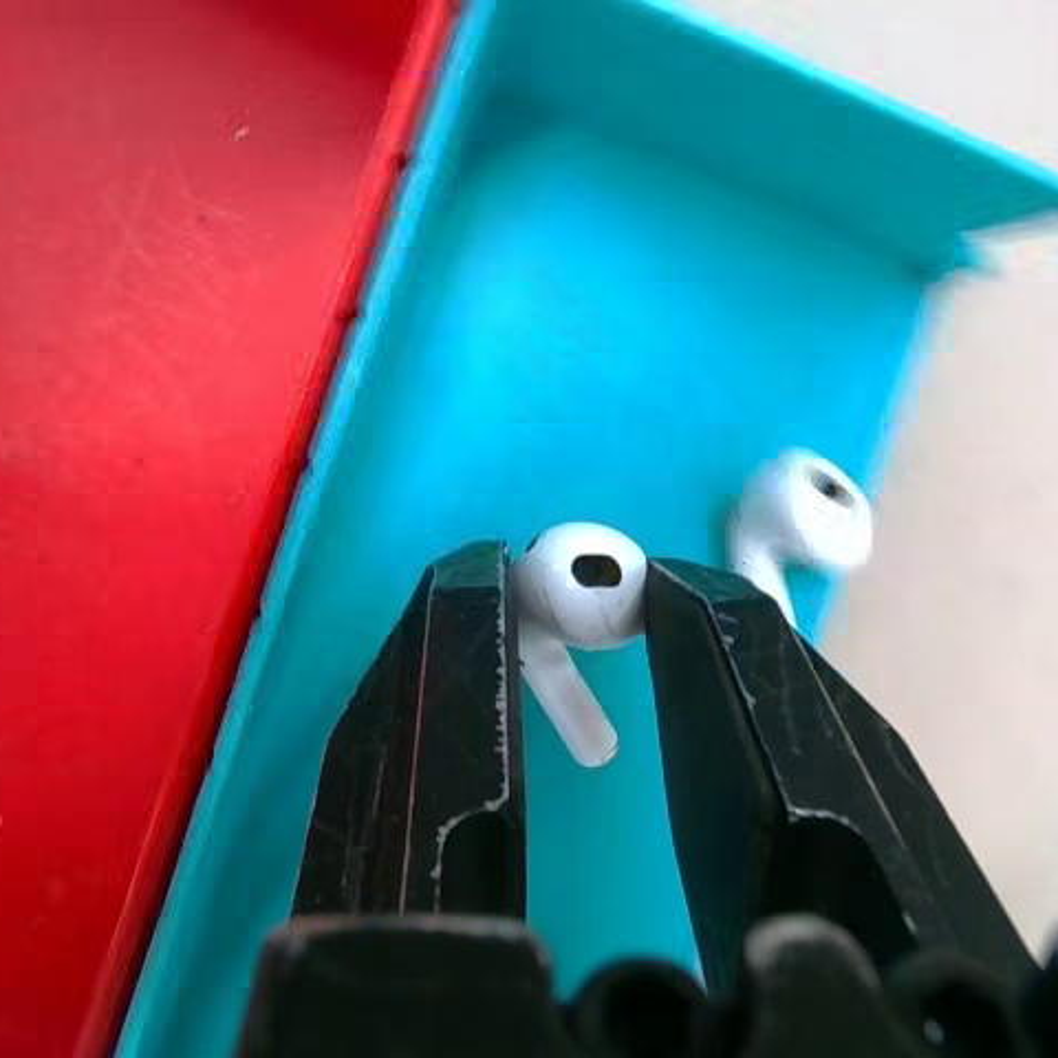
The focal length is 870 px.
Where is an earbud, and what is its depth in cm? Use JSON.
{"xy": [803, 516], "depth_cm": 11.7}
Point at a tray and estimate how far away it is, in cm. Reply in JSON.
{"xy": [671, 243], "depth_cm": 12.7}
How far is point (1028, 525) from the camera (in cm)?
13.7
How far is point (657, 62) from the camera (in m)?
0.104
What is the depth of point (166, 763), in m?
0.115
